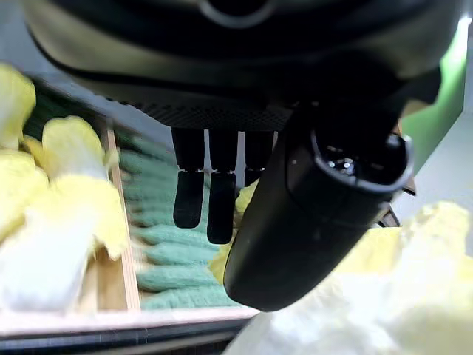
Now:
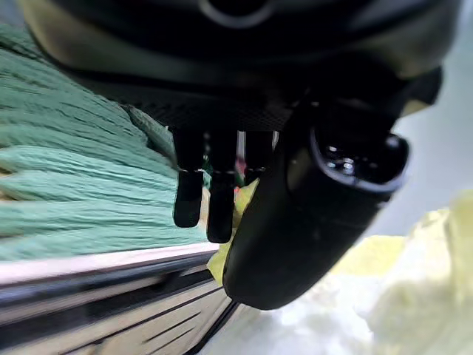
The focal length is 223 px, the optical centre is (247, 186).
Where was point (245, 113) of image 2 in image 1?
on the gripper
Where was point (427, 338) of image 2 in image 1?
out of view
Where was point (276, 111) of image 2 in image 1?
on the gripper
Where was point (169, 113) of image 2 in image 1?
on the gripper
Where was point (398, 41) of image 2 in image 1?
on the gripper
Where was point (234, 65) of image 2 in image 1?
on the gripper
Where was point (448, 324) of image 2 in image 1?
out of view
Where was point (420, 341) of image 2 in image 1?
out of view
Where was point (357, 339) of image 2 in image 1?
out of view
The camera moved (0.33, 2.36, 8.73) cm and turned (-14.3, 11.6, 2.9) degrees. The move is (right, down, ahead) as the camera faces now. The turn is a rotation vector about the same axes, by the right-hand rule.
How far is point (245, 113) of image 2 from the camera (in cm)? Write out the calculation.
In image 1: it moves with the camera, so can't triangulate
Depth by eye ≈ 6.7 cm
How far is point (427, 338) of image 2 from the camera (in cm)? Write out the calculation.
In image 1: out of view, so can't triangulate
Depth by eye ≈ 10.6 cm
